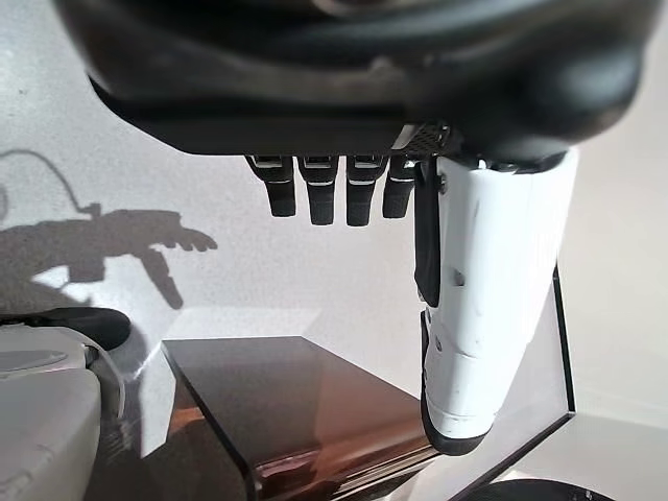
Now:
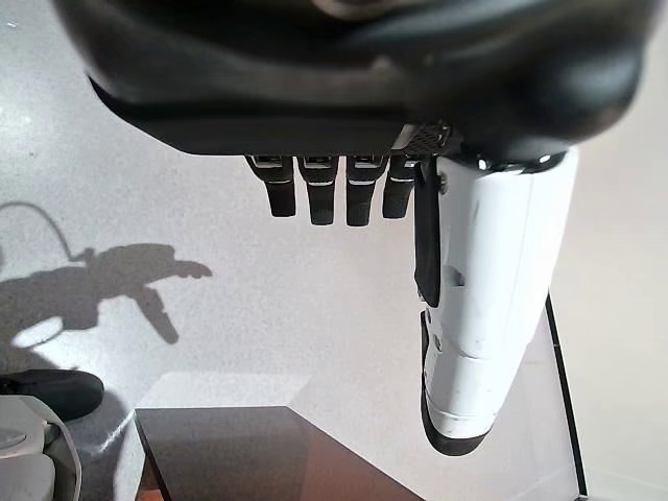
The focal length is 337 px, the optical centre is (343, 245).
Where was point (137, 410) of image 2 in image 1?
[164, 342]
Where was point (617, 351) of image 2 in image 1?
[616, 282]
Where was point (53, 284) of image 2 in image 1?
[66, 227]
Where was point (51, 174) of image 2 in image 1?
[46, 114]
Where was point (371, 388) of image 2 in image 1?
[378, 320]
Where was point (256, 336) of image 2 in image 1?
[268, 274]
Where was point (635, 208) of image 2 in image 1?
[651, 137]
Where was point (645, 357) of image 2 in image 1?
[643, 287]
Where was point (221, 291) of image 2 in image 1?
[231, 231]
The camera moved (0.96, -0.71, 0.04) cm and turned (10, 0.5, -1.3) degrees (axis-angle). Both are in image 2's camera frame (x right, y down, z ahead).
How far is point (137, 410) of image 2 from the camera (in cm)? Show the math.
Same point in image 1: (164, 342)
Lens distortion: small
With the camera's turn undone = (164, 342) rotated by (-10, -0.5, 1.3) degrees = (145, 406)
Shift in x = 145 - 137 = 8 px, too small to triangulate
Depth by eye ≈ 52.1 cm
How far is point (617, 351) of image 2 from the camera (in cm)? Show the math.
Same point in image 1: (616, 282)
Lens distortion: small
With the camera's turn undone = (616, 282) rotated by (-10, -0.5, 1.3) degrees = (620, 349)
Shift in x = 620 - 617 = 3 px, too small to triangulate
Depth by eye ≈ 133.6 cm
